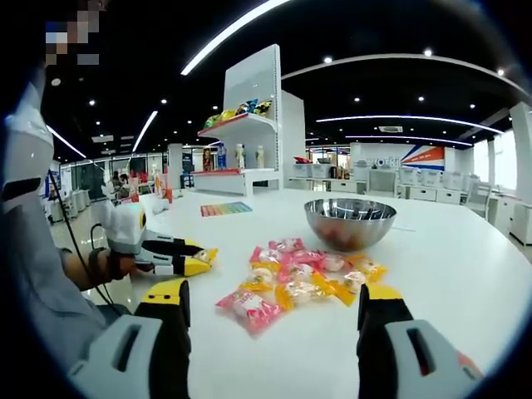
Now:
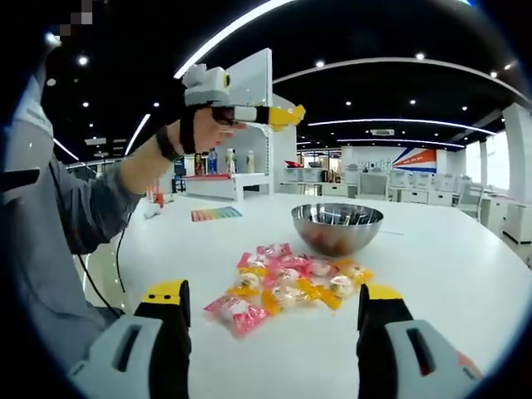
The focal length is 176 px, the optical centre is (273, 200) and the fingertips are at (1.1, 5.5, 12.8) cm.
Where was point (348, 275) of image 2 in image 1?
[362, 271]
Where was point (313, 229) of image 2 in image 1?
[327, 224]
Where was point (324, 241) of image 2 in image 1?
[338, 236]
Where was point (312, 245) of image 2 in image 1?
[325, 240]
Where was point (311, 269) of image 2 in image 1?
[324, 265]
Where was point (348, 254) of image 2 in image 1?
[361, 250]
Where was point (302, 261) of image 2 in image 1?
[316, 256]
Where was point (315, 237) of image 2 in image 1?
[328, 232]
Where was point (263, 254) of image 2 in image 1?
[276, 249]
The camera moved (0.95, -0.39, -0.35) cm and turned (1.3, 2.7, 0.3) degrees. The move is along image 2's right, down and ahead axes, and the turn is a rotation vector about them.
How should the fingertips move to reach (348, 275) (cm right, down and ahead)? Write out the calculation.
Same point in image 1: (362, 271)
Lens distortion: too large to triangulate
Depth ≈ 23.6 cm
Right of the camera ≈ 11.5 cm
Down from the camera ≈ 11.7 cm
From the fingertips = (right, down, depth) − fingertips = (11.5, 11.7, 23.6) − (1.1, 5.5, 12.8) = (10.4, 6.2, 10.8) cm
Between the fingers? no
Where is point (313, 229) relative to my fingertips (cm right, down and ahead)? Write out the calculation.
Same point in image 1: (327, 224)
Lens distortion: small
With the camera's turn undone = (327, 224) rotated by (-1.3, -2.7, -0.3) degrees = (318, 227)
Parallax in x = 318 − 313 = 5 px, too small to triangulate
Depth ≈ 29.4 cm
Right of the camera ≈ 6.9 cm
Down from the camera ≈ 5.0 cm
From the fingertips = (right, down, depth) − fingertips = (6.9, 5.0, 29.4) − (1.1, 5.5, 12.8) = (5.8, -0.5, 16.6) cm
Between the fingers? no
